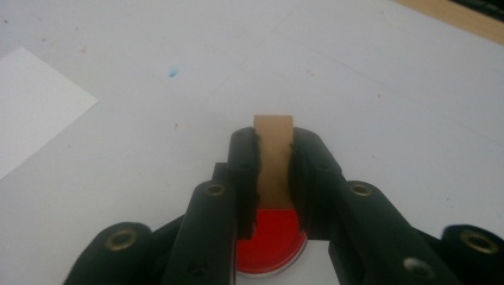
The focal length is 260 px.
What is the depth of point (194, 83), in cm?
24.8
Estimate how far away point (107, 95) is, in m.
0.233
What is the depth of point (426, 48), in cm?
30.1
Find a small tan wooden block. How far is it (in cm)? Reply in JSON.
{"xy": [273, 127], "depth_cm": 11.0}
